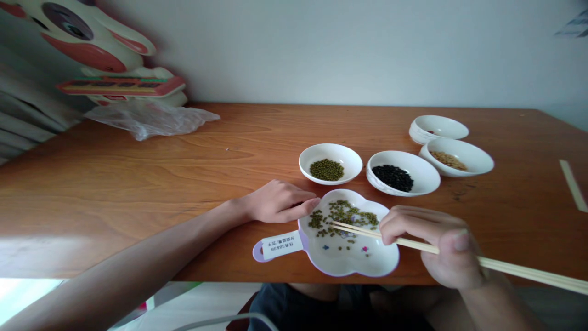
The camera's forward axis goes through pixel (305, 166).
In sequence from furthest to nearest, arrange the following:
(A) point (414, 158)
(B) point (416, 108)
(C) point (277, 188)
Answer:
1. (B) point (416, 108)
2. (A) point (414, 158)
3. (C) point (277, 188)

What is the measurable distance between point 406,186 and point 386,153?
0.092 meters

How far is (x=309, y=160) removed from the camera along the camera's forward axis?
29.9 cm

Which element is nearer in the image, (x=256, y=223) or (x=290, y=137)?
(x=256, y=223)

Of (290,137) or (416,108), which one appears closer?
(290,137)

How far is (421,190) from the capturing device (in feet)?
0.812

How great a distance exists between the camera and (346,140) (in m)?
0.381

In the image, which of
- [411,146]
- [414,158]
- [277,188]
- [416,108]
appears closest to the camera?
[277,188]

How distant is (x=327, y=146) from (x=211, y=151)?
0.280 metres

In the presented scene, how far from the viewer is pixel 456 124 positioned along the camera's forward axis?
1.121 ft

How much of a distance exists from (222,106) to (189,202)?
448mm

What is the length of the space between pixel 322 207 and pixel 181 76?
68.7 cm

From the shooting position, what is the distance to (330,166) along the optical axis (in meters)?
0.309

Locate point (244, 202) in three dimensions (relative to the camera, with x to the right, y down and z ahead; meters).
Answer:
(-0.095, 0.075, 0.223)

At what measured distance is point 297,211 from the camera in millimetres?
204

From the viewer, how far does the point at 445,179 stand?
30.6cm

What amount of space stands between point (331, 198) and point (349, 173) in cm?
7.5

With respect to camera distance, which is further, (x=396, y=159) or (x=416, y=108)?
(x=416, y=108)

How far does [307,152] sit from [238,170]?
161 mm

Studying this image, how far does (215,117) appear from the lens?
41.7 centimetres

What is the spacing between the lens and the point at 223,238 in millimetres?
223

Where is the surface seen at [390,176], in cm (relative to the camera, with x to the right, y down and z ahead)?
(17.6, 2.7, 29.3)

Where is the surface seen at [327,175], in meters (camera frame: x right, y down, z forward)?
(0.046, 0.026, 0.293)
